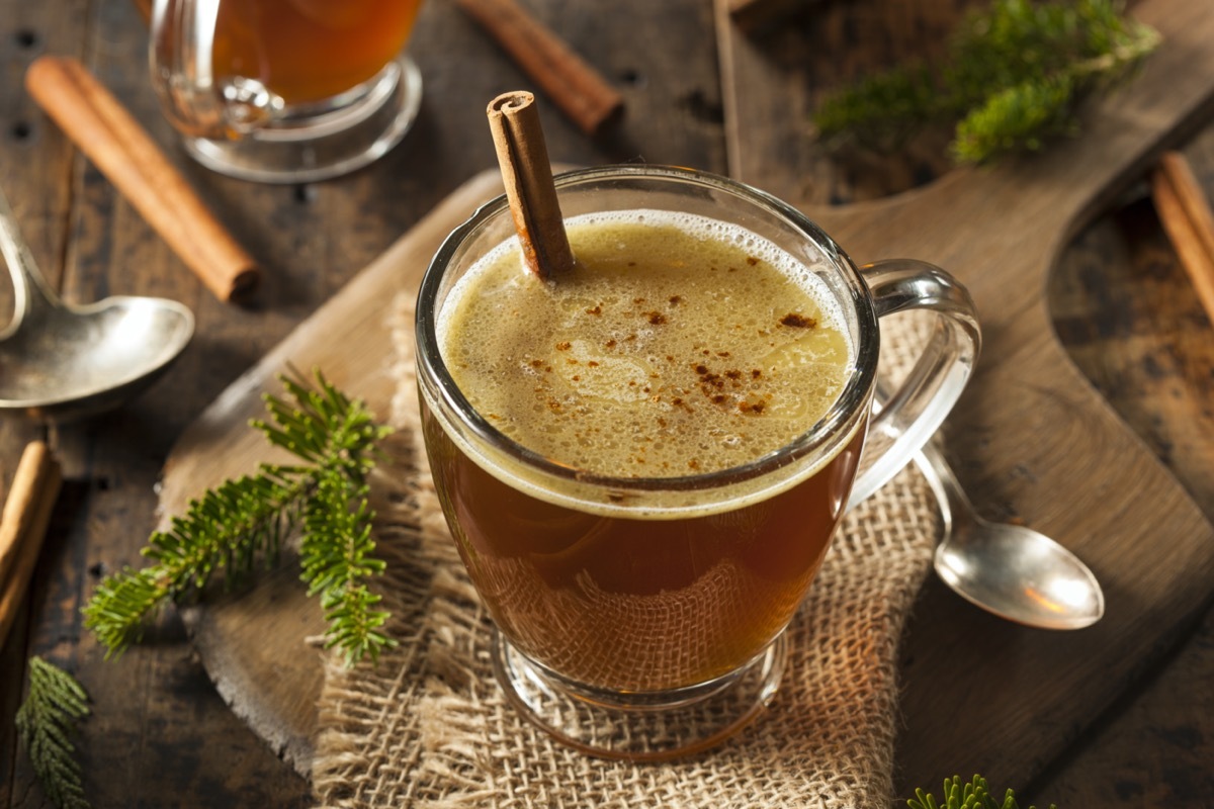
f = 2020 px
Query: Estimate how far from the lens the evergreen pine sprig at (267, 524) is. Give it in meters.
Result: Maybe 0.420 metres.
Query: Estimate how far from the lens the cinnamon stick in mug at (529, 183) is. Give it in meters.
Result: The cinnamon stick in mug at (529, 183) sits about 0.360 metres away.
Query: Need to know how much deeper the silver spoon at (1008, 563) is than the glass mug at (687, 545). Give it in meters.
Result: Close to 0.075 metres.
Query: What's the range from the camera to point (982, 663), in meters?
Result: Depth: 0.409 metres.
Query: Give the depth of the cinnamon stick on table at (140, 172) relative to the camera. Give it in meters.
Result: Approximately 0.511 metres.
